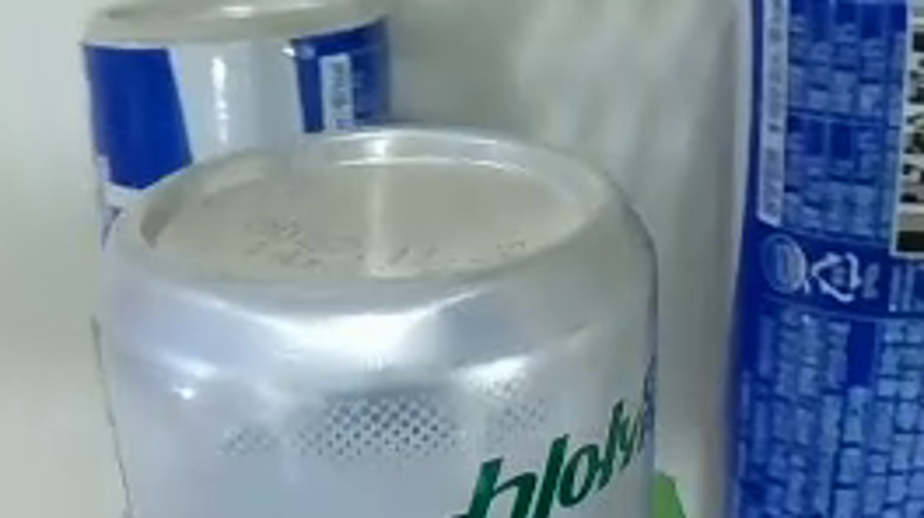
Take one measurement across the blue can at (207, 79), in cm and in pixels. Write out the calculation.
Actual span ≈ 4.9 cm
Edges: (92, 124), (382, 13)
Span in the image = √((382 − 92)² + (124 − 13)²) = 311 px
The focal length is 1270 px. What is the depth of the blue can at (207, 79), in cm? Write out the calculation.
Depth = focal length × actual span / span in the image = 1270 × 4.9 / 311 = 20.0 cm
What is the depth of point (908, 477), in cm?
19.1
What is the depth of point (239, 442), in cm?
10.0
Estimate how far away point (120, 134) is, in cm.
19.8
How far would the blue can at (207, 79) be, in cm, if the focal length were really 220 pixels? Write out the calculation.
Depth = focal length × actual span / span in the image = 220 × 4.9 / 311 = 3.5 cm
